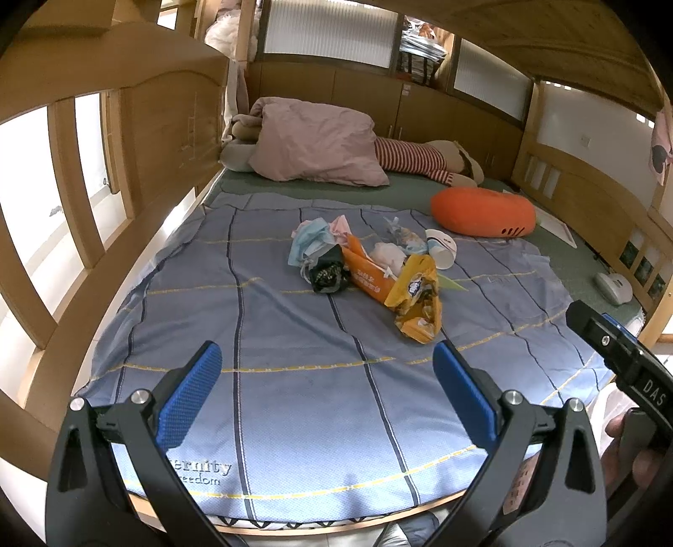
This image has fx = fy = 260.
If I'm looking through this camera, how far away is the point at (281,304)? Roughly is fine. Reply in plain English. The point at (281,304) appears at a camera distance of 0.38 m.
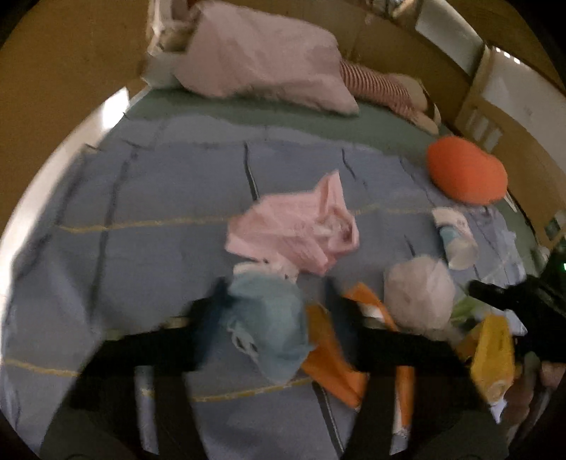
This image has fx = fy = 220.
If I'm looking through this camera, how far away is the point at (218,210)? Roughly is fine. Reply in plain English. The point at (218,210) appears at a camera distance of 0.21 m.
